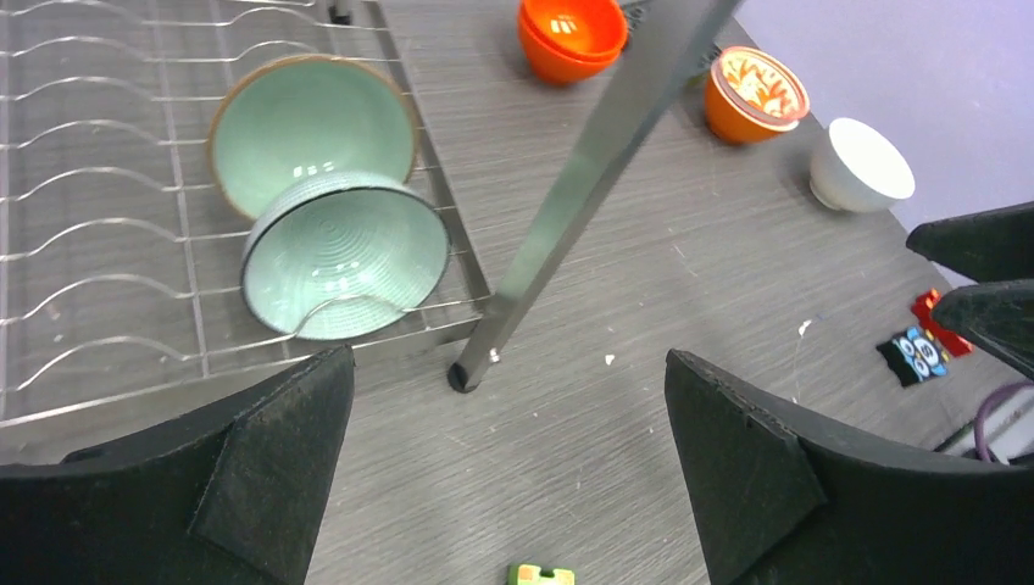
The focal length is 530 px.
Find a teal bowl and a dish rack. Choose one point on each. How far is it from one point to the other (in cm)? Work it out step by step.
Teal bowl: at (313, 118), depth ≈ 31.2 cm
Dish rack: at (127, 322), depth ≈ 31.8 cm
Gap across the image ≈ 16.8 cm
Depth gap = 31.8 - 31.2 = 0.6 cm
Distance = √(gap across the image² + depth gap²) = √(16.8² + 0.6²) = 16.8 cm
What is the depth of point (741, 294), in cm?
51.0
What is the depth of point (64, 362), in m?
0.297
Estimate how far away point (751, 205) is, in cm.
58.4
